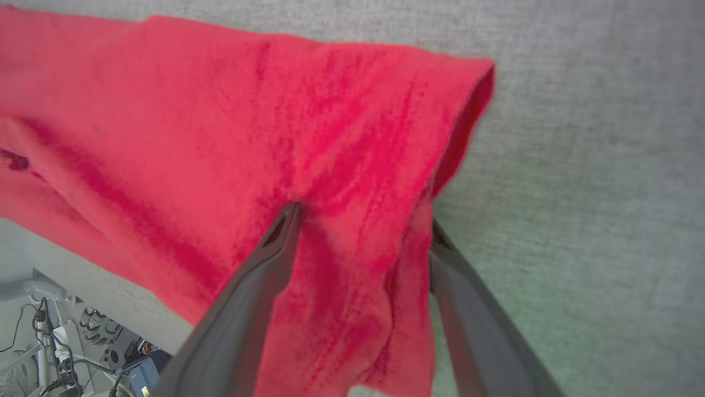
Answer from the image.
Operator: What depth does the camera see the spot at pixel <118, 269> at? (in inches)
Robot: Depth: 6.3 inches.
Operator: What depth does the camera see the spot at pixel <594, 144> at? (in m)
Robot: 0.076 metres, roughly.
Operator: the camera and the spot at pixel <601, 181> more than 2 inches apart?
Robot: Yep
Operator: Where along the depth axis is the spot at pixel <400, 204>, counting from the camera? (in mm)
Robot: Roughly 91 millimetres from the viewpoint.
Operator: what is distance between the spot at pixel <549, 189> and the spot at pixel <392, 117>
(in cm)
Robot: Estimated: 5.4 centimetres.
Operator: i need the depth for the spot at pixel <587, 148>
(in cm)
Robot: Approximately 7.7 centimetres.
